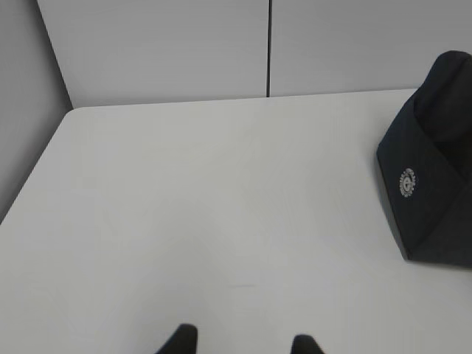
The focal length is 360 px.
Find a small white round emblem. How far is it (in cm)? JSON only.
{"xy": [407, 178], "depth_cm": 42.5}
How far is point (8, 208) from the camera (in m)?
0.554
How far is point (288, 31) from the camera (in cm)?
63.5
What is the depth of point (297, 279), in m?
0.397
